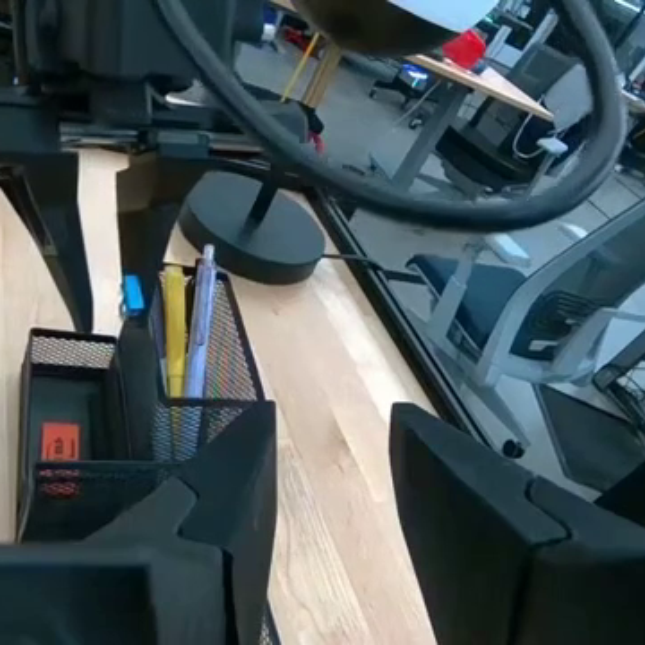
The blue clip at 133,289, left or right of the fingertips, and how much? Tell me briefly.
Best guess: 7.2 cm to the left.
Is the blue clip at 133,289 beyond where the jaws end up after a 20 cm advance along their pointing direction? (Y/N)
N
